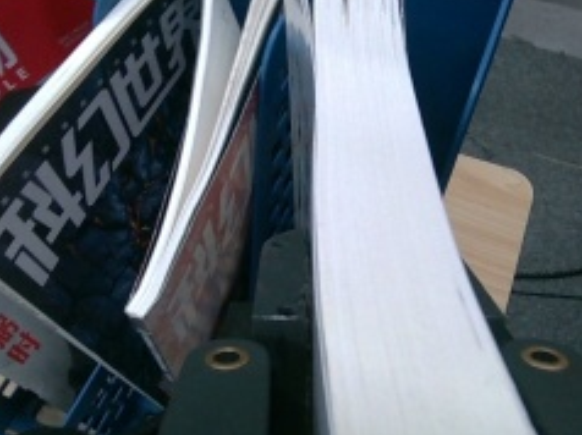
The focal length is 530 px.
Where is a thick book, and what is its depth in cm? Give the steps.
Location: (94, 216)
Edge pixels: (42, 318), (270, 12)
Size in the image = √((270 - 42)² + (318 - 12)²) = 382 px
Physical size ≈ 16.8 cm
Distance from the camera = focal length × physical size / size in the image = 530 × 16.8 / 382 = 23.3 cm
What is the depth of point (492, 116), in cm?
132.0
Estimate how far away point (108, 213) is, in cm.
26.2
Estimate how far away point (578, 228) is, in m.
1.162
